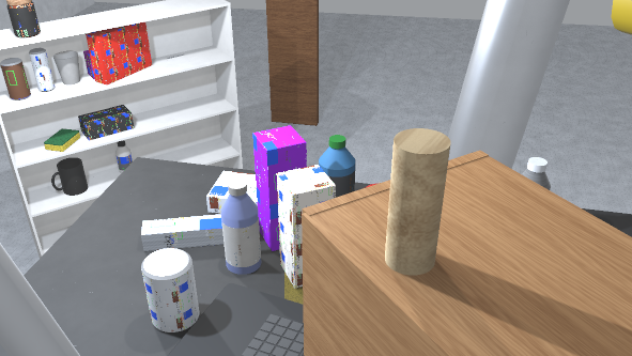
What's the z-distance of the bottle seen at (241, 230) from the camera?
Answer:
39.3 inches.
What's the spatial distance between the bottle seen at (241, 230) and the cylinder seen at (416, 199)?
Answer:
25.5 inches.
Check whether the cylinder seen at (416, 199) lies at a greater depth than the spot at (275, 322).
Answer:
No.
Estimate how far from the lens the spot at (162, 274) is.
Answer:
34.3 inches.
Tell me if the spot at (149, 123) is nearer to the camera than 60 inches.
Answer:
No.
